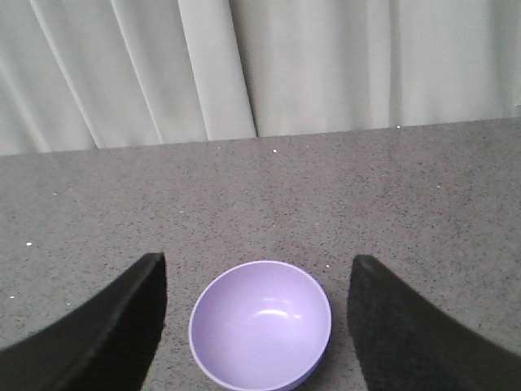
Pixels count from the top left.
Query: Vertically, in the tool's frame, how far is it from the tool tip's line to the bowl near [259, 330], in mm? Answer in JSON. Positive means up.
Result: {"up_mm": -218}
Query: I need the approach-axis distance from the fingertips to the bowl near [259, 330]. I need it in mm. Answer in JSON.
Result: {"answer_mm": 234}
